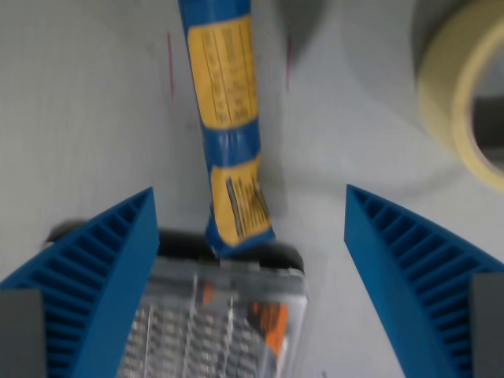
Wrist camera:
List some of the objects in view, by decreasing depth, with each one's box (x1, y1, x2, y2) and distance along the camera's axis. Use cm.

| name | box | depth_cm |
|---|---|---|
| clear plastic case | [117, 258, 307, 378] | 30.8 |
| beige masking tape roll | [418, 0, 504, 190] | 23.0 |
| blue and yellow tube | [179, 0, 275, 258] | 22.3 |

